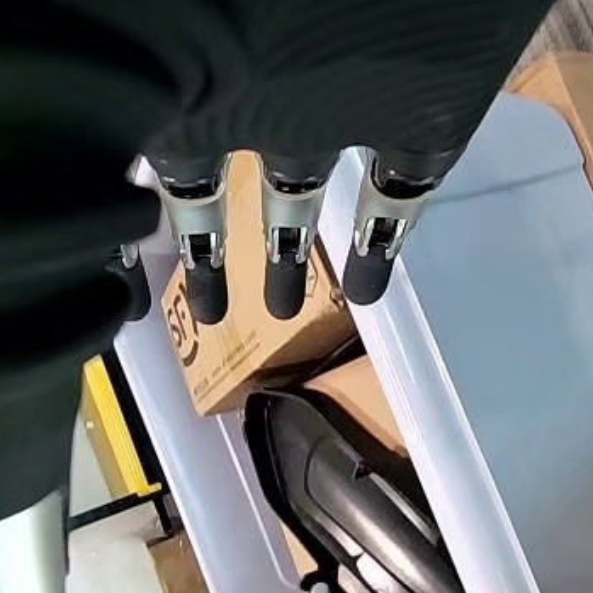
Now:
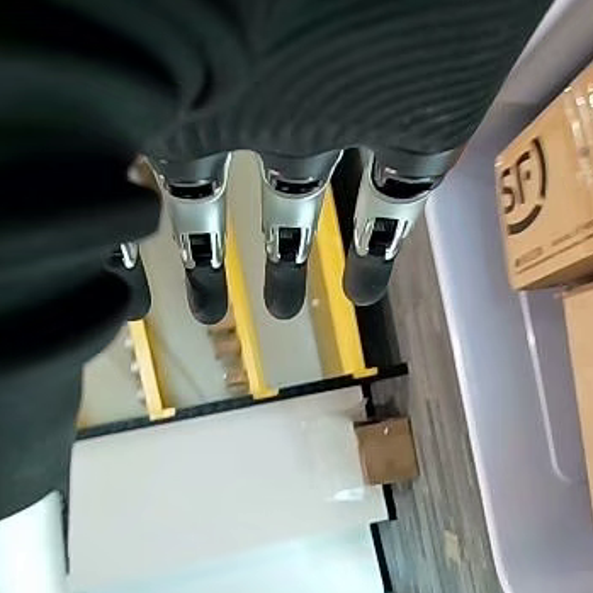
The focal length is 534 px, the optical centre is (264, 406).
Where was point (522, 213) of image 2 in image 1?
[188, 347]
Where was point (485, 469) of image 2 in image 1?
[215, 591]
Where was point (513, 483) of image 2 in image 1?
out of view
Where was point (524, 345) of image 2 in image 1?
[230, 466]
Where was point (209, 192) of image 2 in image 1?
on the gripper
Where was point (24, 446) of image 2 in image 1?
on the gripper
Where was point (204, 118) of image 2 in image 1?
on the gripper
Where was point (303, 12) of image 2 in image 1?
on the gripper
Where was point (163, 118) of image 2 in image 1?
on the gripper
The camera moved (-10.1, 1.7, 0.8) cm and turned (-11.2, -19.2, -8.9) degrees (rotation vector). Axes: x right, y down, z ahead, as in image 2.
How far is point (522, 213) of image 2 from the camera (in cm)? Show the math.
Match in image 1: (188, 347)
Lens distortion: small
Corrected for the turn = (188, 347) rotated by (11.2, 19.2, 8.9) degrees = (389, 238)
Disparity in x = 389 - 522 = -133 px
Pixels from centre = 389 - 264 = 125 px
Depth = (focal length * move right - pixels from centre * move ahead) / disparity = (534 * (-10.1) - 125 * 0.8) / (-133) = (-5393.4 - 100) / (-133) = -5493.4 / (-133) = 41.3 cm
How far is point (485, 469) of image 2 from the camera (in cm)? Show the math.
Match in image 1: (215, 591)
Lens distortion: small
Corrected for the turn = (215, 591) rotated by (11.2, 19.2, 8.9) degrees = (375, 486)
Disparity in x = 375 - 485 = -110 px
Pixels from centre = 375 - 264 = 111 px
Depth = (focal length * move right - pixels from centre * move ahead) / disparity = (534 * (-10.1) - 111 * 0.8) / (-110) = (-5393.4 - 88.8) / (-110) = -5482.2 / (-110) = 49.8 cm
